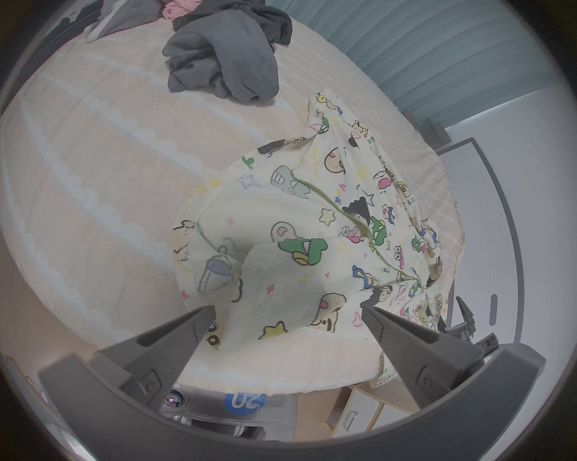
### Which of point x=247, y=103 and point x=167, y=129 is at the front, depth-wise?
point x=167, y=129

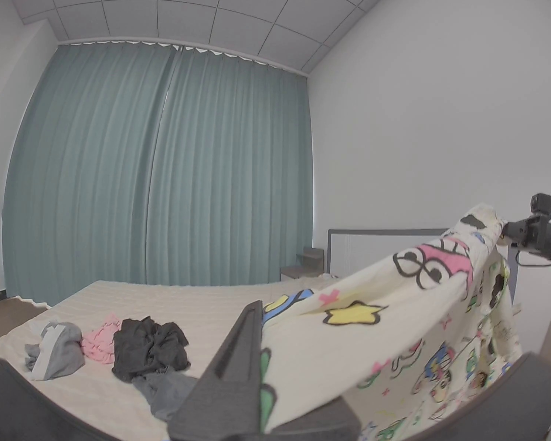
### Which of point x=235, y=273 and point x=383, y=163 is at the front, depth-wise?
point x=383, y=163

